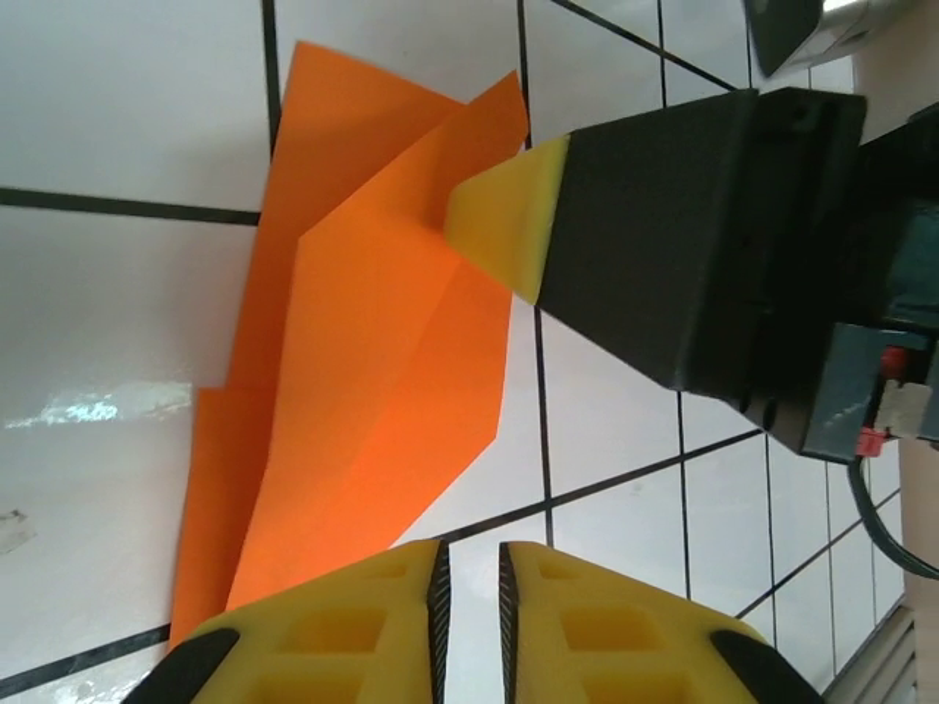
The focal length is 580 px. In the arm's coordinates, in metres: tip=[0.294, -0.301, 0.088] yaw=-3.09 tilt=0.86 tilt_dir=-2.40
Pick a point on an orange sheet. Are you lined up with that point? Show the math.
Orange sheet: at (392, 321)
Going straight down, the gripper lands at: (278, 497)
Error right in the image: about 0.034 m
Error up in the image: about 0.047 m
Image right, in the arm's axes = (cos(yaw), sin(yaw)) = (cos(-3.09), sin(-3.09)) = (-0.999, -0.052)
Image up, in the arm's axes = (-sin(yaw), cos(yaw)) = (0.052, -0.999)
Move = error right * image right + error up * image up = 0.034 * (-0.999, -0.052) + 0.047 * (0.052, -0.999) = (-0.032, -0.049) m
Target = tip + move = (0.294, -0.301) + (-0.032, -0.049) = (0.262, -0.350) m
Distance to move = sqrt((-0.032)^2 + (-0.049)^2) = 0.059 m
Lined up (within 0.02 m)? 0.059 >= 0.02, so no
